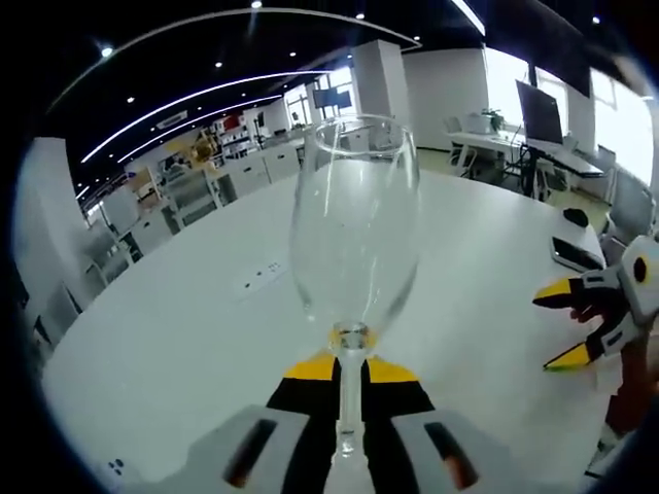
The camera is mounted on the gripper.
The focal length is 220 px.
(1) i need the depth for the spot at pixel x=231, y=188
Tell me briefly.
Solution: About 1923 mm from the camera.
(2) Which of these two is further from the camera: the spot at pixel x=444, y=421, the spot at pixel x=246, y=160? Tell me briefly.
Solution: The spot at pixel x=246, y=160 sits farther back.
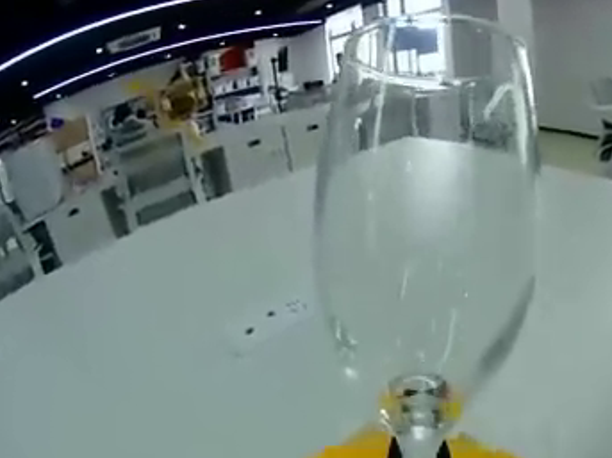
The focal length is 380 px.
(3) i need the depth for the spot at pixel x=504, y=20
Tell me briefly.
Solution: About 3105 mm from the camera.
(4) Which of these two is further from the camera: the spot at pixel x=482, y=412, the spot at pixel x=202, y=387? Tell me briefly.
Solution: The spot at pixel x=202, y=387 sits farther back.
